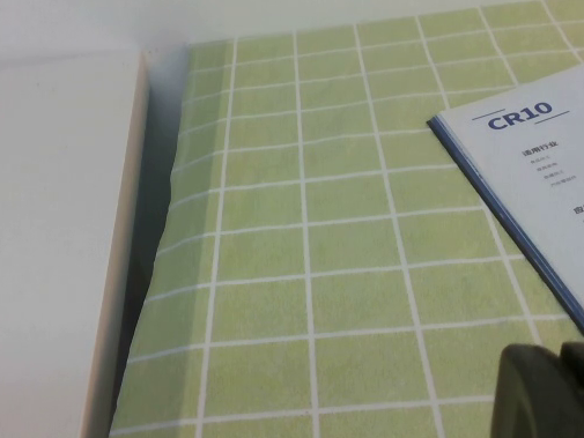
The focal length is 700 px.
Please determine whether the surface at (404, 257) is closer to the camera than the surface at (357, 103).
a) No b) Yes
b
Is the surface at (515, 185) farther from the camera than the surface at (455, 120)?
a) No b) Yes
a
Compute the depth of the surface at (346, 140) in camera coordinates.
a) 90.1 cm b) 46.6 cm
b
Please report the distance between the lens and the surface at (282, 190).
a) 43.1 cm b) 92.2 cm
a
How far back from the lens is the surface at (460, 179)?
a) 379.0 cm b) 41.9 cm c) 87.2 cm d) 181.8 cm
b
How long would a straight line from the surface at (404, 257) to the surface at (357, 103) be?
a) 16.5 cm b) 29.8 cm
a
